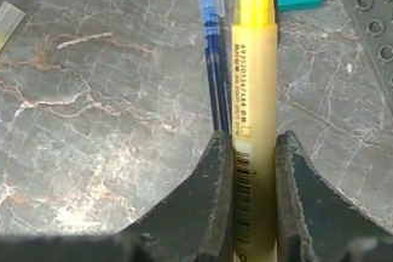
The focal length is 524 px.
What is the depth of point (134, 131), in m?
0.296
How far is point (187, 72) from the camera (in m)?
0.301
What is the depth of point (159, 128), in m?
0.296
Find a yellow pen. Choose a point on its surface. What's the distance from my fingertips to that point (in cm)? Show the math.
Where the fingertips would meet: pixel (257, 141), depth ≈ 15.0 cm
Yellow pen: pixel (252, 58), depth ≈ 12.2 cm
Forward = object depth - fingertip depth = 12.2 - 15.0 = -2.8 cm
Right of the fingertips ≈ -0.1 cm
Down from the fingertips ≈ -2.2 cm
Total distance = √(forward² + right² + down²) = √((-2.8)² + (-0.1)² + (-2.2)²) = 3.6 cm
